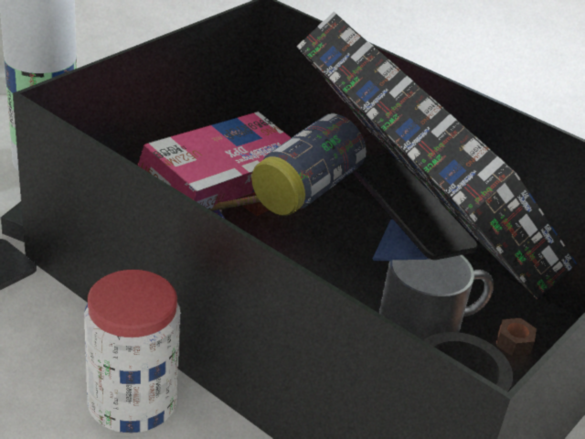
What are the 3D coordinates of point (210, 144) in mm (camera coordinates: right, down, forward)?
(-96, -88, 1165)

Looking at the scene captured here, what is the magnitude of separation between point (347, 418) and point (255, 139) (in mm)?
437

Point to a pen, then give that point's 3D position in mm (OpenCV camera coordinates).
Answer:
[235,203], at (-66, -18, 1137)

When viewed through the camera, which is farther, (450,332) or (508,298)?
(508,298)

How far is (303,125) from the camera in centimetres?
133.6

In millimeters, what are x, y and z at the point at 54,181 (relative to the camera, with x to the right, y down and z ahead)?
(-252, -40, 1047)

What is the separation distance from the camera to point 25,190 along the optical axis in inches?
43.12

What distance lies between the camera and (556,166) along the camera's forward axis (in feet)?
3.618

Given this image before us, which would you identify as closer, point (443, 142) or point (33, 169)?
point (443, 142)

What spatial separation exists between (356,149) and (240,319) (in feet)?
0.758

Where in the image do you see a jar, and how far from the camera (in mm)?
(132, 350), 891 mm

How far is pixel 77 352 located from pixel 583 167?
0.582 meters

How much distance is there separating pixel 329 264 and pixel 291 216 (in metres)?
0.104

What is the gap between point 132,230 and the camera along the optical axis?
986 mm

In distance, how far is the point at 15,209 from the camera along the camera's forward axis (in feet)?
3.891

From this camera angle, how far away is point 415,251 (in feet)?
3.472

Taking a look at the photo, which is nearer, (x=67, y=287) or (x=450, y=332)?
(x=450, y=332)

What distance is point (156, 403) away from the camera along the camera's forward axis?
37.25 inches

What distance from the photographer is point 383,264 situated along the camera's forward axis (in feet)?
3.971
